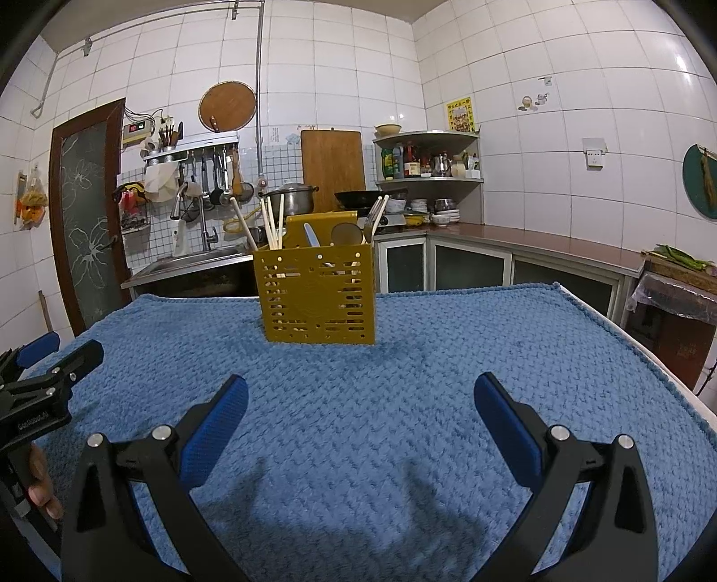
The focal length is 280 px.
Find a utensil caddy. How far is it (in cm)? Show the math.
Location: (317, 293)
Edge pixels: (259, 297), (375, 293)
Span in the image = √((375 − 259)² + (297 − 293)²) = 116 px
Physical span ≈ 15.1 cm
Distance = focal length × physical span ÷ span in the image = 280 × 15.1 ÷ 116 = 36.4 cm
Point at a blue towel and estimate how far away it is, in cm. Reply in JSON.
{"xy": [362, 465], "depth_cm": 17.6}
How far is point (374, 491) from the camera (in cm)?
15.3
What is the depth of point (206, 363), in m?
0.315
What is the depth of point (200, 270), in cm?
105.5
